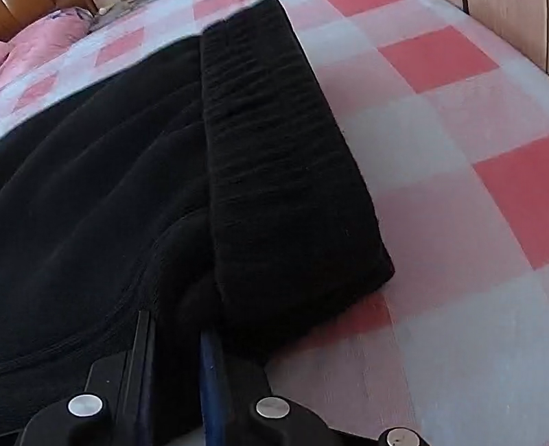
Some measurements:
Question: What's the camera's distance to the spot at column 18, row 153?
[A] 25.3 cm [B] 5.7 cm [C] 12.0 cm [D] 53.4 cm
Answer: [A] 25.3 cm

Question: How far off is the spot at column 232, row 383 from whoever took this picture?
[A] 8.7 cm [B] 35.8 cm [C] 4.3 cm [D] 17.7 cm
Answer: [A] 8.7 cm

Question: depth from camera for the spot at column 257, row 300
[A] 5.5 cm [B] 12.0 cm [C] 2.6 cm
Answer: [B] 12.0 cm

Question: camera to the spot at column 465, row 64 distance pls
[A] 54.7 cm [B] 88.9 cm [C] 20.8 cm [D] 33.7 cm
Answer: [C] 20.8 cm

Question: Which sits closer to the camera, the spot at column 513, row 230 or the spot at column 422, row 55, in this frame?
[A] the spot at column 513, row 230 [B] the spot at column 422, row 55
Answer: [A] the spot at column 513, row 230

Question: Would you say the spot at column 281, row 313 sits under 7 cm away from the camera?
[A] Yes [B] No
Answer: [B] No

